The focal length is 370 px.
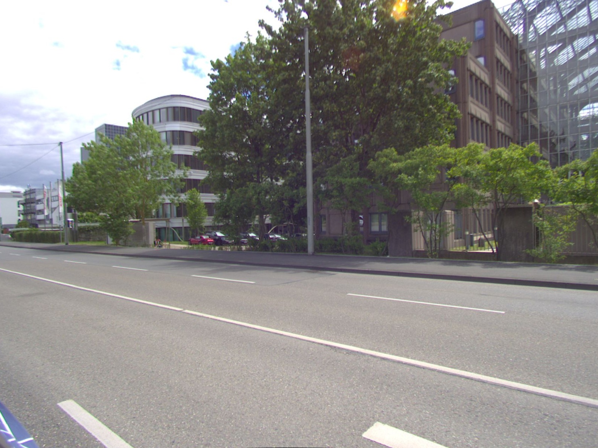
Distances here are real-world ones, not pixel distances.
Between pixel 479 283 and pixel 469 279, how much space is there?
329 millimetres

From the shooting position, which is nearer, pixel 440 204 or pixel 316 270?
pixel 316 270

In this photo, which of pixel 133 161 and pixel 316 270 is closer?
pixel 316 270

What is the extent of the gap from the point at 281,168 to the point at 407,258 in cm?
1023

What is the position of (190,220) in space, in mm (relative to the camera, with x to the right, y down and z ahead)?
(-13871, -379, 47214)

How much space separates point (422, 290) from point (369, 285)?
4.46ft

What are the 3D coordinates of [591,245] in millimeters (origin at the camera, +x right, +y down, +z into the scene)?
(10741, 781, 13938)

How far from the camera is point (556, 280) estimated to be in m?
8.69

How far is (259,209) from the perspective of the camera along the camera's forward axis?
2190cm

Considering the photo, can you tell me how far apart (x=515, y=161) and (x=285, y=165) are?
53.0 feet

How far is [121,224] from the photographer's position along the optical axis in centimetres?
3197

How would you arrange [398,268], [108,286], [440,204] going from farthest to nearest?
[440,204]
[398,268]
[108,286]

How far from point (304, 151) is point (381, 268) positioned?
8.98 metres

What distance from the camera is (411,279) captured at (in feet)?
34.5

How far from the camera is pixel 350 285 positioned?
9575mm

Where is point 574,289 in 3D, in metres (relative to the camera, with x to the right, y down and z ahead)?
(6.05, 1.41, 8.35)

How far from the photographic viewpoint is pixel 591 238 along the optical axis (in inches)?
549

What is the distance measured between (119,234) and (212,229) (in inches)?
929

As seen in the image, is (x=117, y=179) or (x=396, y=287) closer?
(x=396, y=287)

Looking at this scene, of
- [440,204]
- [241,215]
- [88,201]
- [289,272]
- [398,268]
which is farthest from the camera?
[88,201]

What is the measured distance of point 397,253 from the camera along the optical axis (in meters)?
17.7

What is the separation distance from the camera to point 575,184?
1135 centimetres

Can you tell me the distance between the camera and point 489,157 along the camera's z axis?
13.2 meters
